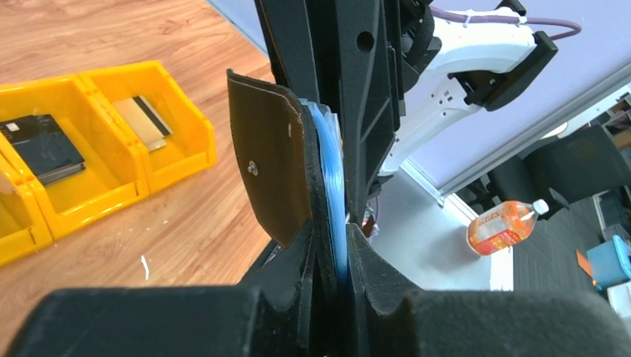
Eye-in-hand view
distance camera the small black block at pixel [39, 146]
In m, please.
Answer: 0.465 m
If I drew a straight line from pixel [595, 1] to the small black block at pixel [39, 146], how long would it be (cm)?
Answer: 91.1 cm
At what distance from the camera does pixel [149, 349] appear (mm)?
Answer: 32 mm
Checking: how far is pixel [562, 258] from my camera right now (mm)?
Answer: 3212 mm
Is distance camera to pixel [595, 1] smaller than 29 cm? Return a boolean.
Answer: False
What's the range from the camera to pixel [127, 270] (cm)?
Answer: 46.8 cm
